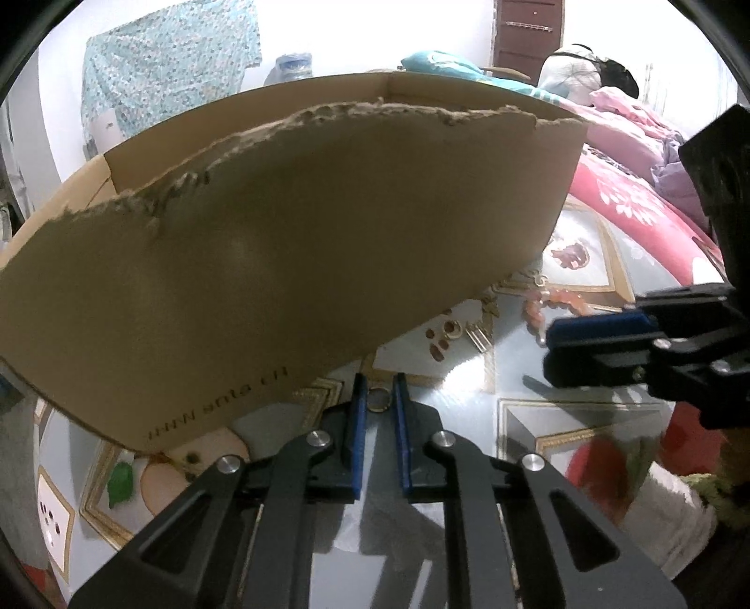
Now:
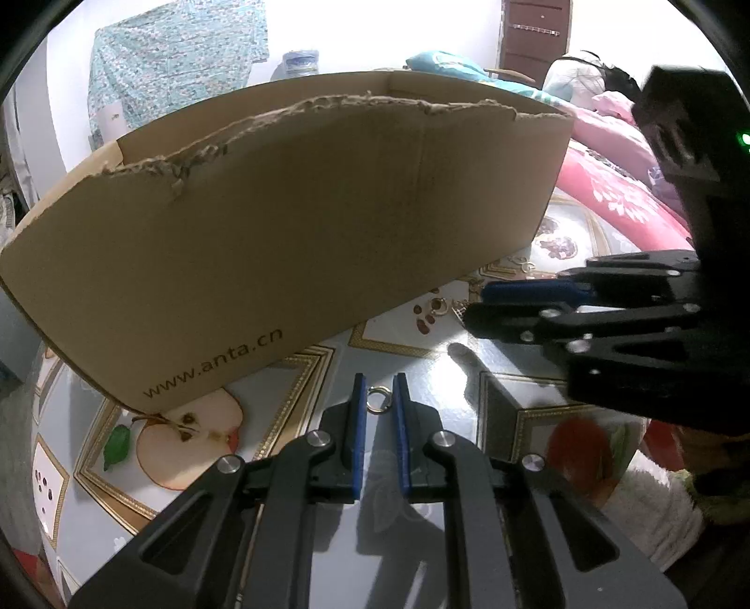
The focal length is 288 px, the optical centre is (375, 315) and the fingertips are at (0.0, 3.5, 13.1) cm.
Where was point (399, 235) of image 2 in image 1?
[411, 259]
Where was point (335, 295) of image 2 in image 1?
[343, 328]
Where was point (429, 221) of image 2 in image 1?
[443, 242]
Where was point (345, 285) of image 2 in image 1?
[353, 317]
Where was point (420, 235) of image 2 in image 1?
[434, 258]
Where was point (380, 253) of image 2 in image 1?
[391, 280]
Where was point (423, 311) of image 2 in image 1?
[436, 335]
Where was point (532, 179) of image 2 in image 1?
[548, 189]
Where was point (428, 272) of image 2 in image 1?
[439, 292]
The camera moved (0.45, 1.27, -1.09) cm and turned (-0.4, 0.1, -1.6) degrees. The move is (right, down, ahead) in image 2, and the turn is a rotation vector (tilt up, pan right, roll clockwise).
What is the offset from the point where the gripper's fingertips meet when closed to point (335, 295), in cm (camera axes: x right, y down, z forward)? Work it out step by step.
In image 1: (343, 328)
Lens distortion: small
Corrected for the turn = (343, 328) rotated by (0.4, -0.1, 1.6) degrees = (342, 325)
Parallax in y = 325 - 295 = 30 px
Pixels from centre = 325 - 315 = 10 px
Depth = (focal length * move down - pixels from centre * move ahead) / parallax = (288 * 1.27 - 10 * (-1.09)) / 30 = (365.76 - (-10.9)) / 30 = 376.66 / 30 = 12.6 cm
Right of the camera = (x - centre x) * depth / focal length = (335 - 375) * 12.6 / 288 = -1.8 cm
Down from the camera = (y - centre y) * depth / focal length = (295 - 315) * 12.6 / 288 = -0.9 cm
Offset = (right, down, depth) - fingertips = (-1.8, -0.9, 12.6) - (0.0, 3.5, 13.1) = (-1.8, -4.4, -0.5) cm
Between the fingers? no
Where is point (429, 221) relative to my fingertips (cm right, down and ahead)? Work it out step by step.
In image 1: (443, 242)
Lens distortion: too large to triangulate
Estimated depth: about 12.3 cm
Right of the camera: about 2.4 cm
Down from the camera: about -4.2 cm
Offset = (right, down, depth) - fingertips = (2.4, -4.2, 12.3) - (0.0, 3.5, 13.1) = (2.4, -7.7, -0.8) cm
Between the fingers? no
